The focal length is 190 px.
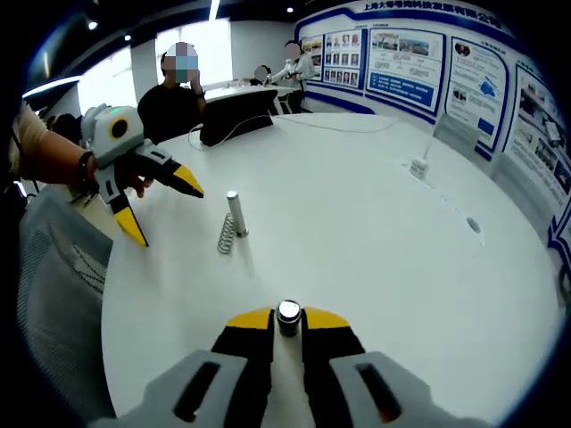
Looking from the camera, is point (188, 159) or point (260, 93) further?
point (260, 93)

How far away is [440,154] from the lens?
0.48 metres

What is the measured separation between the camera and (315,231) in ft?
0.72

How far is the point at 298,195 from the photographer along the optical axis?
0.886ft

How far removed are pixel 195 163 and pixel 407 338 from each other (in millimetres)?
453

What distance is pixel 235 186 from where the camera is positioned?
289mm

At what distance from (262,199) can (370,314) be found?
0.20 m

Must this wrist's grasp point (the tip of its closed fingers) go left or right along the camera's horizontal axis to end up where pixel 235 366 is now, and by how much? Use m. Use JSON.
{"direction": "left", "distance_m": 0.022}

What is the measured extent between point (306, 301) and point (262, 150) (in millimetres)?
334

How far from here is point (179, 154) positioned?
1.330 feet

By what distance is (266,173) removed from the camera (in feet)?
1.04

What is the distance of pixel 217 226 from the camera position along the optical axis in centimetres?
22.7

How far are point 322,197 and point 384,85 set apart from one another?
8.407 feet

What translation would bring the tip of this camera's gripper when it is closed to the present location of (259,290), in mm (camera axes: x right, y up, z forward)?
(-32, -4, 42)

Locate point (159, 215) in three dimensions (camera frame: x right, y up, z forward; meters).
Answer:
(-0.200, 0.008, 0.241)

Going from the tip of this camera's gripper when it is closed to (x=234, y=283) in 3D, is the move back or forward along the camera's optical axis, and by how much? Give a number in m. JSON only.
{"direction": "forward", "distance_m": 0.046}

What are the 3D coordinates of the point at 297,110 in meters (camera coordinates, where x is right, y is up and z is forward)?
(0.117, 1.446, 2.154)

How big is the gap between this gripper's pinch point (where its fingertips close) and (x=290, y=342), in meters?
0.04

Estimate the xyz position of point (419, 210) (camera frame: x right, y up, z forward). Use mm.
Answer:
(212, 16, 250)

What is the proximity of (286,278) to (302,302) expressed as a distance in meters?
0.03

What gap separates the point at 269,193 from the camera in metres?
0.27

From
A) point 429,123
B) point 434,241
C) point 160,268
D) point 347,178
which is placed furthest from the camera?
point 429,123

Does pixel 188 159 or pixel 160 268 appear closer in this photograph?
pixel 160 268

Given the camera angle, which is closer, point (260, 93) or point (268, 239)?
point (268, 239)

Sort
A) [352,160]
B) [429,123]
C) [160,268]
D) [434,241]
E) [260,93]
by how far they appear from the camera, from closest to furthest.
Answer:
[160,268]
[434,241]
[352,160]
[260,93]
[429,123]

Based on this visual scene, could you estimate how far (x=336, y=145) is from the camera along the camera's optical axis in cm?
41.6

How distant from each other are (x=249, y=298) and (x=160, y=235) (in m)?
0.16
